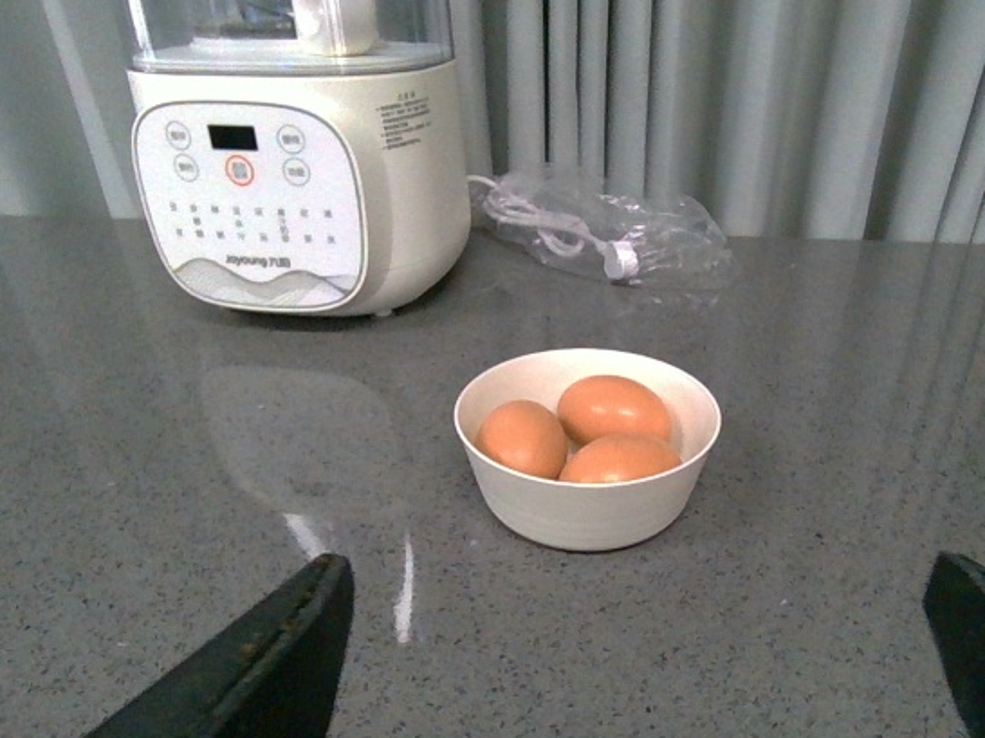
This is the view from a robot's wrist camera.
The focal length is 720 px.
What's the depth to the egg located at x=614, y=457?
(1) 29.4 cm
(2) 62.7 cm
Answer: 1
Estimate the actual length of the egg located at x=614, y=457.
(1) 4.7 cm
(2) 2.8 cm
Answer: 1
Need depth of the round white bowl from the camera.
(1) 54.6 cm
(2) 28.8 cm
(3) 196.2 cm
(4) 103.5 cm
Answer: 2
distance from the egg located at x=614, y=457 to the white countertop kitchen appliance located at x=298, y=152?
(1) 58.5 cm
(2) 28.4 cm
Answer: 2
